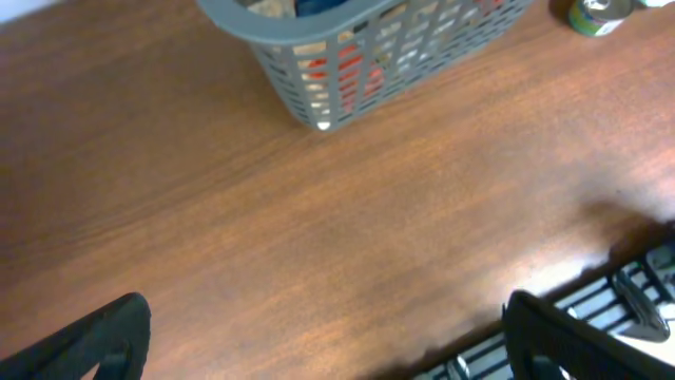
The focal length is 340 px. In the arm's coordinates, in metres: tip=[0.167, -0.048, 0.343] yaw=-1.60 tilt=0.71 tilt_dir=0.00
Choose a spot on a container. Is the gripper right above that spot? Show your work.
Container: pixel (343, 57)
Going straight down, the gripper lands at: (344, 287)
Error right in the image ≈ -0.001 m
Error up in the image ≈ 0.192 m
Image right, in the arm's axes = (cos(yaw), sin(yaw)) = (cos(-1.60), sin(-1.60)) = (-0.029, -1.000)
Image up, in the arm's axes = (-sin(yaw), cos(yaw)) = (1.000, -0.029)
Move = error right · image right + error up · image up = -0.001 · (-0.029, -1.000) + 0.192 · (1.000, -0.029) = (0.192, -0.005) m
Goal = tip + move = (0.167, -0.048) + (0.192, -0.005) = (0.359, -0.053) m
Length of the move = √(0.192² + (-0.005)²) = 0.192 m
Lined up (within 0.02 m)? 0.192 ≥ 0.02, so no
